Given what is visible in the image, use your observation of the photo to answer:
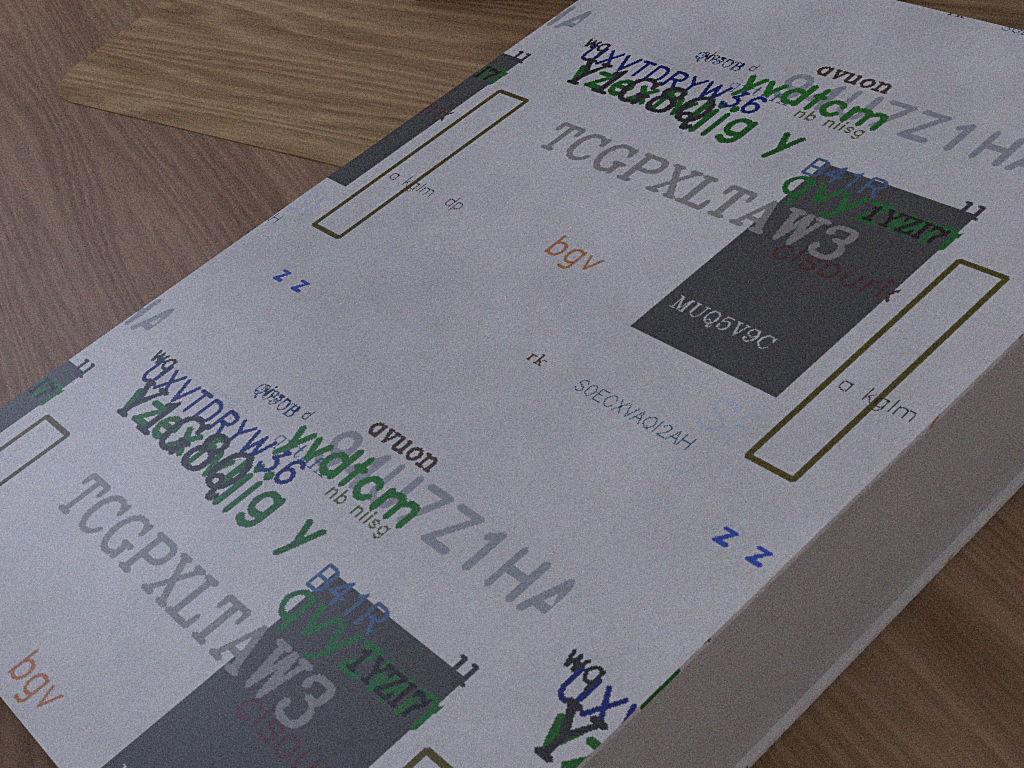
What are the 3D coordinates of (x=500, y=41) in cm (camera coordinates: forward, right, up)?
(43.1, -0.3, 9.9)

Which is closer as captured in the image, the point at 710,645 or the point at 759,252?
the point at 710,645

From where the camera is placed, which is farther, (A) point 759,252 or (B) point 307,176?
(B) point 307,176

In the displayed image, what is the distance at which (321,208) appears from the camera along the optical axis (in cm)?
32.6

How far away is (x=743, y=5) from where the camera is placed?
0.341m

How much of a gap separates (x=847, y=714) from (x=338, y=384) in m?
0.109

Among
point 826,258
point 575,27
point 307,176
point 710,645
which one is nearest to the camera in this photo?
point 710,645

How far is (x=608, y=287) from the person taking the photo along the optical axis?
0.279m

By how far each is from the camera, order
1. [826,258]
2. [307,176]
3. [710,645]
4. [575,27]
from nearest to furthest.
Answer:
[710,645], [826,258], [575,27], [307,176]

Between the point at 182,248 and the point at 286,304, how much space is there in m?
0.104

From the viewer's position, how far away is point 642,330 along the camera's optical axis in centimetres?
26.8

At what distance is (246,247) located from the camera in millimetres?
322

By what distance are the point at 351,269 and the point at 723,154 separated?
0.079 m

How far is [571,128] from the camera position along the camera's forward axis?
0.323 meters

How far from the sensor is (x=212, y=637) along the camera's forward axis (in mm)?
240

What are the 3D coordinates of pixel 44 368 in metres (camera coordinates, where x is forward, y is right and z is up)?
(0.372, -0.116, 0.004)

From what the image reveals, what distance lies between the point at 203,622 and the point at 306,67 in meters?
0.247

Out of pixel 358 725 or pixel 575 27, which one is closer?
pixel 358 725

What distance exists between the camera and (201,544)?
257 millimetres

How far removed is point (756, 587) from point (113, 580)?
11.1 cm

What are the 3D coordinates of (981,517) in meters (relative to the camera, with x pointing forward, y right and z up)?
(0.259, 0.081, -0.023)

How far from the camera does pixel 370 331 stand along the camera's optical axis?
0.289m

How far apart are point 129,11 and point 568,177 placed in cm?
26.8
